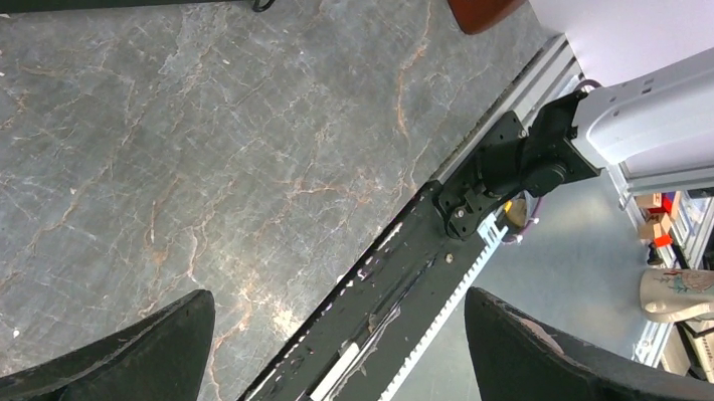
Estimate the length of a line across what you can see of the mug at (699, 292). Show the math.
Actual span ~ 7.7 cm
Opposite edges: (699, 270), (699, 318)
Apparent span = 318 - 270 = 48 px
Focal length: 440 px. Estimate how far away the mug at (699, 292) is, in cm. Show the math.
Distance from the camera = focal length * actual span / apparent span = 440 * 7.7 / 48 = 70.6 cm
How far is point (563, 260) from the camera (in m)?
0.648
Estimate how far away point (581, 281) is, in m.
0.671
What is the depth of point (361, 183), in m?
0.459
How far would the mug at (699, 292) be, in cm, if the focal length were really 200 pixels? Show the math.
Distance from the camera = focal length * actual span / apparent span = 200 * 7.7 / 48 = 32.1 cm
